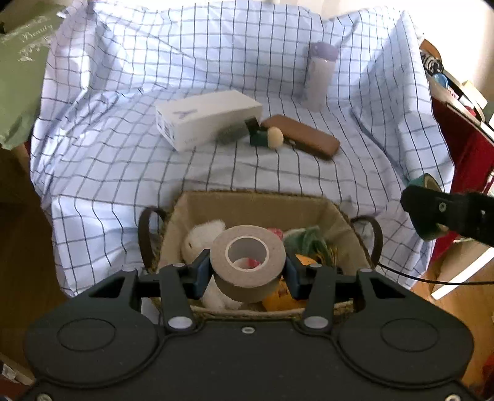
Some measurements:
A gripper closing on the tape roll at pixel <239, 242> needs an opening of about 42 mm.
From the lens, the white box is about 333 mm away.
The distance between the lens and the tape roll at pixel <239, 242> is 136 mm.
